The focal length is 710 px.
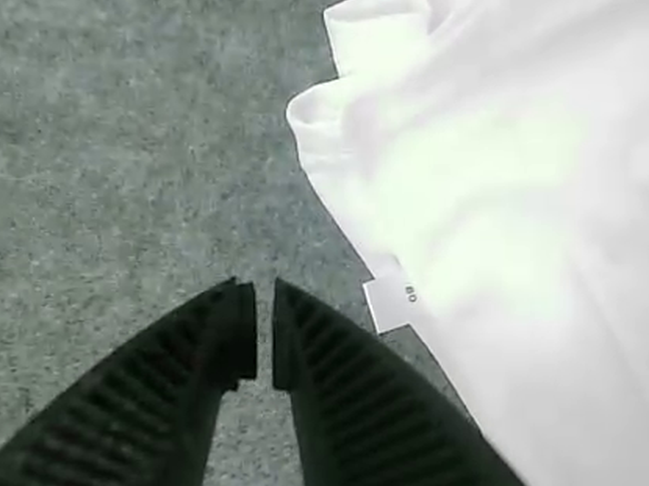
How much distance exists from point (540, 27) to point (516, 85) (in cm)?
1.5

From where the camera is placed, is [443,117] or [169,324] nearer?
[169,324]

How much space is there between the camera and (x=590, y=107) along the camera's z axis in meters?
0.183

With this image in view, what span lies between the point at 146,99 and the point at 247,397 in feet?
0.328

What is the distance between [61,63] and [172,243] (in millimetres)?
59

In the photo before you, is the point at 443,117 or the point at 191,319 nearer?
the point at 191,319

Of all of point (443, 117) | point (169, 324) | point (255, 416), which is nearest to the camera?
point (169, 324)

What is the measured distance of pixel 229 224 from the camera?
207 mm

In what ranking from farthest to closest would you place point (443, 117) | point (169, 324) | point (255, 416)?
point (255, 416), point (443, 117), point (169, 324)

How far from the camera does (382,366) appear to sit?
113 mm

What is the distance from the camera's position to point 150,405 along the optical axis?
9.9 cm

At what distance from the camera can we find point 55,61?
190mm

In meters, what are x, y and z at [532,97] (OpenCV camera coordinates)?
(0.053, -0.037, 0.183)

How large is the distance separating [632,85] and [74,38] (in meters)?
0.146

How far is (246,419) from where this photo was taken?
0.765 ft

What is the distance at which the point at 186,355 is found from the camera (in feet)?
0.372

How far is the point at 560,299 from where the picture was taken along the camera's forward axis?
0.633 ft

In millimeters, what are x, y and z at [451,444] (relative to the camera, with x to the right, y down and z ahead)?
(17, 26, 96)

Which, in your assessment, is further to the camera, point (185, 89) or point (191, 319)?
point (185, 89)

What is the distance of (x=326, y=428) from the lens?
0.100 m

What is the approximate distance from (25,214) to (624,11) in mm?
171

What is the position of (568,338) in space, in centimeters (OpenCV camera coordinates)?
(6.5, 2.5, 19.5)
